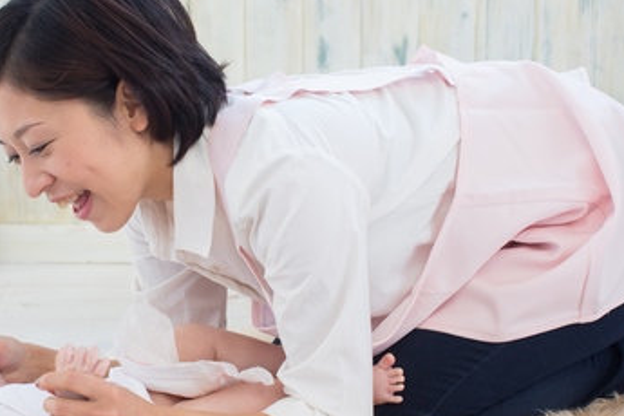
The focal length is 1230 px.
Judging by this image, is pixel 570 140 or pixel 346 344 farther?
pixel 570 140

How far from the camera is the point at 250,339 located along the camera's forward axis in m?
1.88

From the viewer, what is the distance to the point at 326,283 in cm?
146

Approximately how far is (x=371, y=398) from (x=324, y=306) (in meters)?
0.16

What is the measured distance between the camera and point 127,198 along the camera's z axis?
1.55 metres

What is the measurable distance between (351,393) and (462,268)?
30cm

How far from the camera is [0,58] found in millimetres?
1485

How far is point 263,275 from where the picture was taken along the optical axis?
64.3 inches

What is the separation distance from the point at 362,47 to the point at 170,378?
5.81 feet

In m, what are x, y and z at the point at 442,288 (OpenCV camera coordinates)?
(0.18, 0.11, 1.71)

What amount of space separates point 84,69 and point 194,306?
1.87 ft

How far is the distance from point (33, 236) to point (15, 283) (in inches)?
9.3

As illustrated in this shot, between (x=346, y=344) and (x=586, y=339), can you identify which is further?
(x=586, y=339)

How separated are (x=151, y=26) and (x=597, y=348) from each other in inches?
32.5

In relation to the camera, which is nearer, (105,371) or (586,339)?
(105,371)

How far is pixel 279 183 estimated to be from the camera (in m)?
1.48

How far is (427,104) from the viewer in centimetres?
175

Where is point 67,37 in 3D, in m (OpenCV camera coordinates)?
(-0.29, -0.20, 1.45)

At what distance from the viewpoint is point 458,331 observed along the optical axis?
172 centimetres

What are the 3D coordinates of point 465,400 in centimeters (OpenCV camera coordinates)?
(22, 27, 176)

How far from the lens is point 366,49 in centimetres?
332
